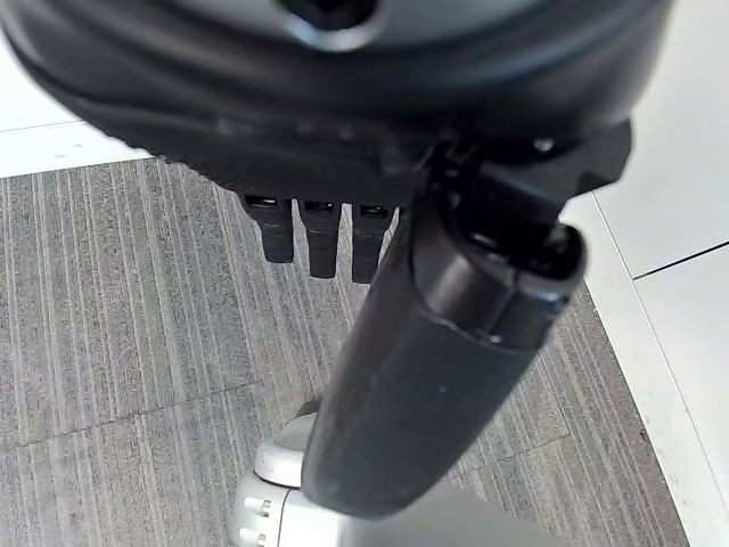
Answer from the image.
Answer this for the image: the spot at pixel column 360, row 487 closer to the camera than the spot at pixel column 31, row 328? yes
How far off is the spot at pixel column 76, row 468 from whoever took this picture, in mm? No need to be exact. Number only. 494
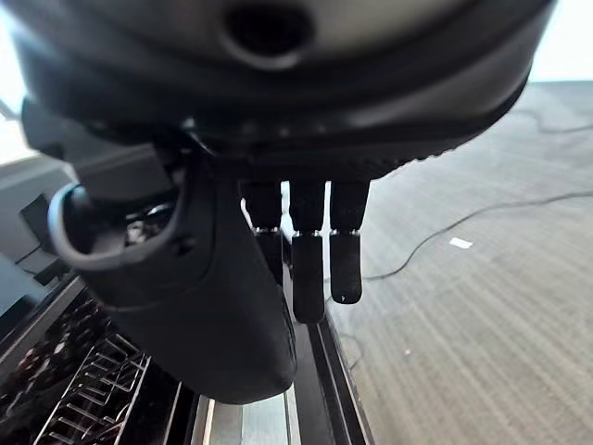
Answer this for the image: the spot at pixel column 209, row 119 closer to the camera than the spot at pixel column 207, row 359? yes
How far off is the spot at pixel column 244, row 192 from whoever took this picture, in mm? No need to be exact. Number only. 117
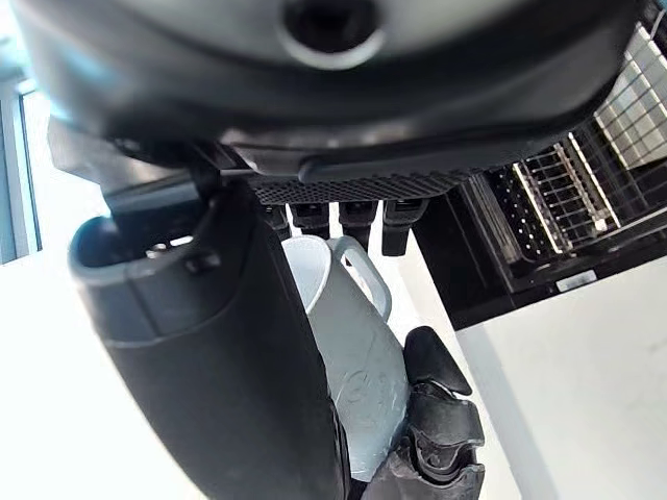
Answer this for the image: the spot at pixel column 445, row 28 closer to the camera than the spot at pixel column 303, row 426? yes
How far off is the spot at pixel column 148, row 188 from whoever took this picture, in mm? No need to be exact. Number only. 49
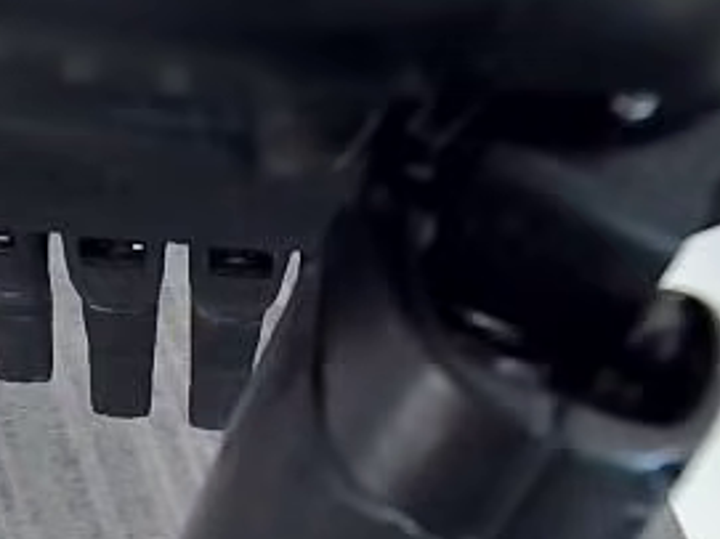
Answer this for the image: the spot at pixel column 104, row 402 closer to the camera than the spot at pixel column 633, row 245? no
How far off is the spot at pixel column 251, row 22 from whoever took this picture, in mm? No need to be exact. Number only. 50
